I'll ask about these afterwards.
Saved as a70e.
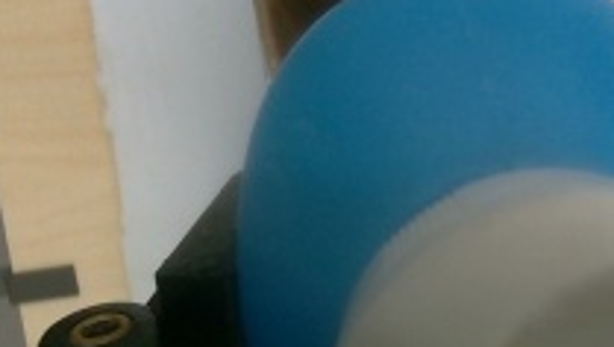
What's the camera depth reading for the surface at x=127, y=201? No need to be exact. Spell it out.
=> forty-two centimetres
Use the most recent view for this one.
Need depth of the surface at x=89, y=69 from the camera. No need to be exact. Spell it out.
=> forty-two centimetres
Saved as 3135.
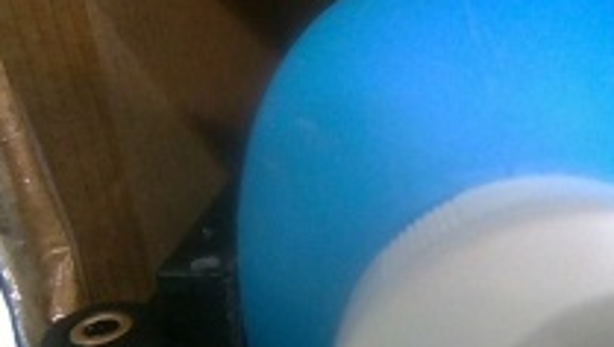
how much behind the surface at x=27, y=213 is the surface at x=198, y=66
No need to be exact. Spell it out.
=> five centimetres
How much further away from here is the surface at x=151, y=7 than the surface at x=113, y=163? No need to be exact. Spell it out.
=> three centimetres
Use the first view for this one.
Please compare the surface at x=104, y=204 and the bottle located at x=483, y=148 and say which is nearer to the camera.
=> the bottle located at x=483, y=148
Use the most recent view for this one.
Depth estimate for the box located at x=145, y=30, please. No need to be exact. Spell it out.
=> eleven centimetres
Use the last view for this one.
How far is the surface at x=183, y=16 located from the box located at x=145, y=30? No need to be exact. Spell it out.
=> two centimetres
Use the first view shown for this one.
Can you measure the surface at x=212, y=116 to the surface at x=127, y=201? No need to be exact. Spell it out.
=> eight centimetres
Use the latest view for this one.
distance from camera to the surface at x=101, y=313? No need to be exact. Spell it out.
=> eight centimetres
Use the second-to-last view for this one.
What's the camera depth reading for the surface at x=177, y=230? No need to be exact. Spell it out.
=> forty-two centimetres
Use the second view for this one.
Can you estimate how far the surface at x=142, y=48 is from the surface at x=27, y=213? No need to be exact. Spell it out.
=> five centimetres
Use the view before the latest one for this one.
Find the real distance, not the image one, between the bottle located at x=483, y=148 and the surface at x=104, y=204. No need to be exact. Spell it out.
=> thirty-eight centimetres
